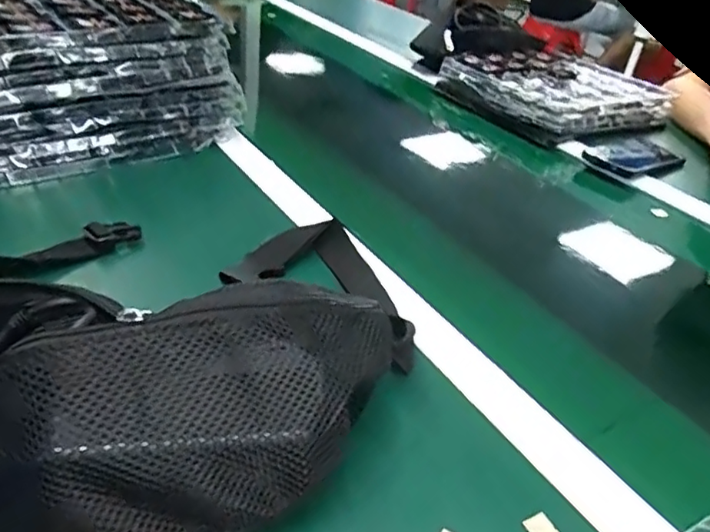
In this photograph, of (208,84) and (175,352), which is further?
(208,84)

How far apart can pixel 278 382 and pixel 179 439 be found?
0.187 feet

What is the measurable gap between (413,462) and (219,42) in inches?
20.79

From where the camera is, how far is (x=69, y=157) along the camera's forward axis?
25.35 inches

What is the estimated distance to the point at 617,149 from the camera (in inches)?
37.54

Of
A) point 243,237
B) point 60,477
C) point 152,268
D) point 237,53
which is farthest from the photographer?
point 237,53

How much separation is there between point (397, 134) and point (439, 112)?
4.512 ft

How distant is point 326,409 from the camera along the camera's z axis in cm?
32.4

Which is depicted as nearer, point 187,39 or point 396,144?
point 187,39

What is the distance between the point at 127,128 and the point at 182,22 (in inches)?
5.08

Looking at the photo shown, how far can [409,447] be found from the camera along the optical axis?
37.7 centimetres

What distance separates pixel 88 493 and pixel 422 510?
17.8 centimetres

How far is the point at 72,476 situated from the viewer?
0.894 ft

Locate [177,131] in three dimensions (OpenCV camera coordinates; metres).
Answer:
(-0.203, -0.154, 0.701)

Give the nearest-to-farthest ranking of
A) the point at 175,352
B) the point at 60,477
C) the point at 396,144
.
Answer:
1. the point at 60,477
2. the point at 175,352
3. the point at 396,144

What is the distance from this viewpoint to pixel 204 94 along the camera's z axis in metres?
0.713

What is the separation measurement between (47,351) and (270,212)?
1.230 ft

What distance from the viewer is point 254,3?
1.564 m

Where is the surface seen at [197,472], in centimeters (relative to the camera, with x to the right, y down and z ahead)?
(-7.6, 9.9, 29.3)

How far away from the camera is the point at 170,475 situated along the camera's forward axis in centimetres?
28.8

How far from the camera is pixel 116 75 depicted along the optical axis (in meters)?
0.632

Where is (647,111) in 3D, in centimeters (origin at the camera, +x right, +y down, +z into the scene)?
(45.6, -24.0, 95.6)
